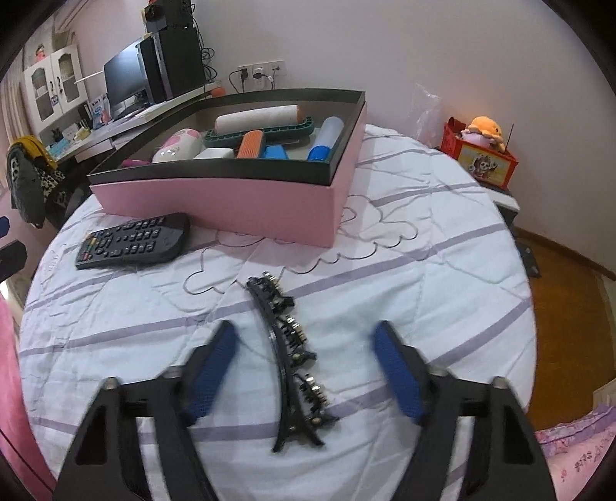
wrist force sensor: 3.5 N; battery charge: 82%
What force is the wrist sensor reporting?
The wrist force sensor reads 3.5 N.

Which has the larger distance to the camera, the spot at 479,283 or the round table @ 443,247? Answer in a sentence.
My answer is the round table @ 443,247.

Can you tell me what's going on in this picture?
A two-fingered gripper is poised over a black hair clip on a table with a white striped cover, with a remote control and a pink box of assorted items behind it.

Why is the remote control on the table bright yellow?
It isn't yellow; it's black.

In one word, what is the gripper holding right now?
Nothing

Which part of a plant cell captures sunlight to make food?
The chloroplast

Work out how far the spot at 414,158 is from the camera's viewpoint. No need to be exact. Answer in a sentence.
I'd say 22 cm.

What distance separates the round table @ 443,247 from the spot at 414,158? No need to be exact. Tell me briefly.
approx 13 cm

